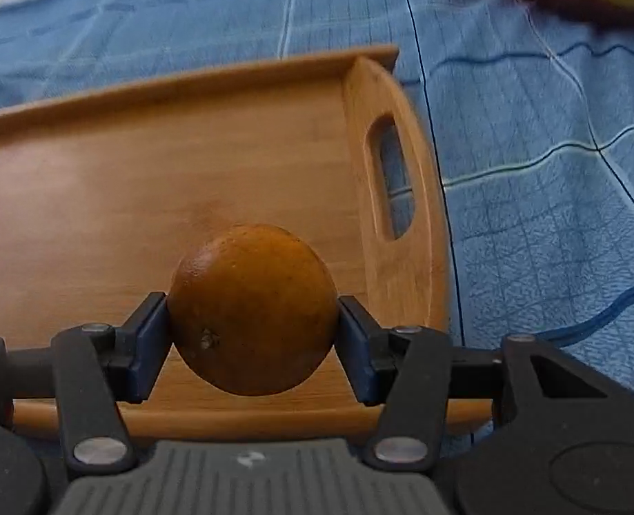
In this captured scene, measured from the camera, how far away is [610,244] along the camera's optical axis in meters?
0.225

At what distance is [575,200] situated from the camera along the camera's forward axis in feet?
0.798

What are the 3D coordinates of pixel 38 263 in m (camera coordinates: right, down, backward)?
(-0.157, 0.008, -0.264)

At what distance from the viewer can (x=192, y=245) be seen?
25.9 cm

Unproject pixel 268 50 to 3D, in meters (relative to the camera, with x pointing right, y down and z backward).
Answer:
(-0.037, -0.164, -0.385)

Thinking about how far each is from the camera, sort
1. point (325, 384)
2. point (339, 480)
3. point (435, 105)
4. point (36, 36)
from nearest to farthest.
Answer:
point (339, 480)
point (325, 384)
point (435, 105)
point (36, 36)

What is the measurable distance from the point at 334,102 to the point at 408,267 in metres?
0.150

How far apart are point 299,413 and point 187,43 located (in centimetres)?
34.6

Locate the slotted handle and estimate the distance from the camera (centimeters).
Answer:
(385, 182), 26.4 centimeters

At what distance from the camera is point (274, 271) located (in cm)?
12.2

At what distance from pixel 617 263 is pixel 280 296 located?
17.7 centimetres

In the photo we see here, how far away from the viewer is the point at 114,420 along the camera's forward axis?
0.066m

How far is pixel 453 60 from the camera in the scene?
12.95 inches

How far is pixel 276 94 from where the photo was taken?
1.090ft

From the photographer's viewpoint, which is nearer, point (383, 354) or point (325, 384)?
point (383, 354)

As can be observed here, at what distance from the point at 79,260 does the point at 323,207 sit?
5.35 inches

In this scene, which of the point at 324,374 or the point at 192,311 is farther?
the point at 324,374

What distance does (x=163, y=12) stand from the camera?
1.484 feet
